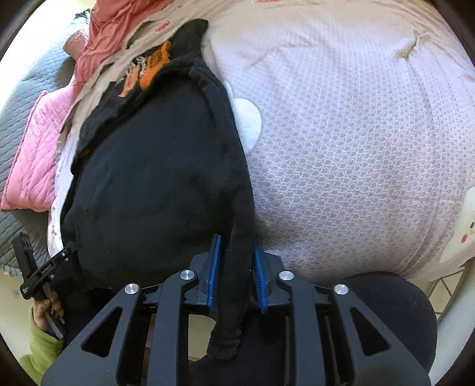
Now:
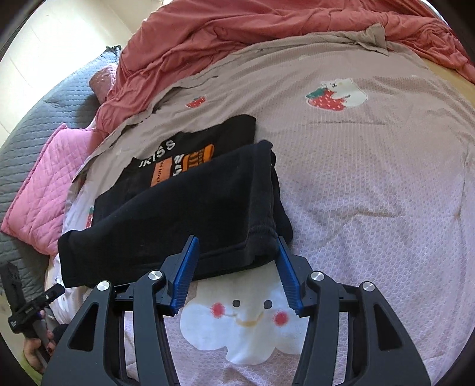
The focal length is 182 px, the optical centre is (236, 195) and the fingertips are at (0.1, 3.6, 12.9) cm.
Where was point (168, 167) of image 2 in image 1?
[136, 71]
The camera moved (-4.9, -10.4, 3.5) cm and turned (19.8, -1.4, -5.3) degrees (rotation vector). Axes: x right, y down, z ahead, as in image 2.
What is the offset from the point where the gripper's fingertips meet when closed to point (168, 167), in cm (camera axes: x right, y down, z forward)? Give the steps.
Same point in image 1: (136, 71)
Lens distortion: too large to triangulate
Estimated depth ~ 27.2 cm
Right of the camera ~ -10.6 cm
Down from the camera ~ -4.5 cm
Offset = (right, down, depth) - fingertips = (-10.6, -4.5, 27.2) - (0.1, 3.6, 12.9) = (-10.7, -8.1, 14.3) cm
Between the fingers? no
